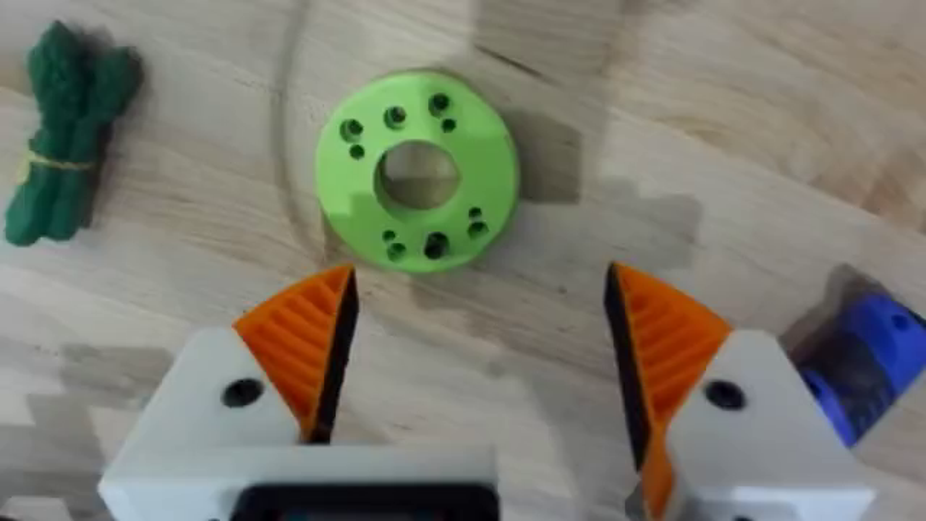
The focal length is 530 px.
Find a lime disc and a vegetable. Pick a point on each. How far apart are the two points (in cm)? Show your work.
Lime disc: at (420, 171), depth ~ 24.2 cm
Vegetable: at (65, 129), depth ~ 21.6 cm
Gap across the image ~ 14.3 cm
Depth gap = 24.2 - 21.6 = 2.6 cm
Distance = sqrt(gap across the image**2 + depth gap**2) = sqrt(14.3**2 + 2.6**2) = 14.5 cm
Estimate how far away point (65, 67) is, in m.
0.20
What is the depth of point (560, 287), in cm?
27.1
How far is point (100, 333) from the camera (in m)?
0.28
